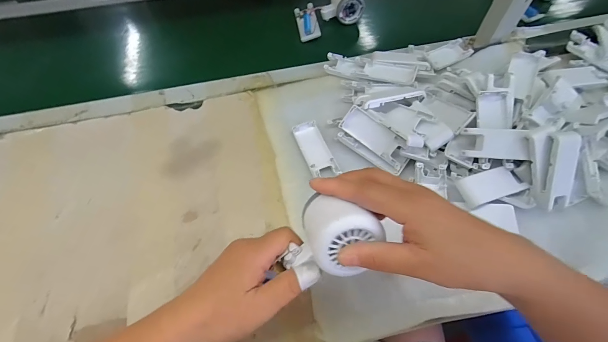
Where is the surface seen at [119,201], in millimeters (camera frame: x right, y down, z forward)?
(-252, 41, 403)

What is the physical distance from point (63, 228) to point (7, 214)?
0.09m

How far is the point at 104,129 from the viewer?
1.544ft

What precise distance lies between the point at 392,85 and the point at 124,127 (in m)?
0.44

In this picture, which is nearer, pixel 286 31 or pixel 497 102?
pixel 497 102

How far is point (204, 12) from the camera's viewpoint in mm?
734

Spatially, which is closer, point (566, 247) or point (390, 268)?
point (390, 268)

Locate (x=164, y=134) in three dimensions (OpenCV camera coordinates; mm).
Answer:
(-217, -56, 459)

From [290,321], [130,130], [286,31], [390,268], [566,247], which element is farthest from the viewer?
[286,31]

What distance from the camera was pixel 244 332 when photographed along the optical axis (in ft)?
0.67

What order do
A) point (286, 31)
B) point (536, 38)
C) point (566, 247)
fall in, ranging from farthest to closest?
point (286, 31), point (536, 38), point (566, 247)

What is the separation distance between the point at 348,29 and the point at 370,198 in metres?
0.54

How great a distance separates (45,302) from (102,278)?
6.2 cm

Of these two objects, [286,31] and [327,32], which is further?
[286,31]

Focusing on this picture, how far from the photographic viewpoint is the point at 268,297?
0.21m

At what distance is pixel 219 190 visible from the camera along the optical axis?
41.8 cm

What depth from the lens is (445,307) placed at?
34.3cm

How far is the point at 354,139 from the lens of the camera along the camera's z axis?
1.444 ft

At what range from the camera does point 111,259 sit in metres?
0.37

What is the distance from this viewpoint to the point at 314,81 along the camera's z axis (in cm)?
51.7

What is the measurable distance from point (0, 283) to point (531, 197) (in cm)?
67.9

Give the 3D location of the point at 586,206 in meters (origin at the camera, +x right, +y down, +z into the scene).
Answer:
(0.384, 0.049, 0.401)

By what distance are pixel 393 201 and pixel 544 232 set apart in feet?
1.05
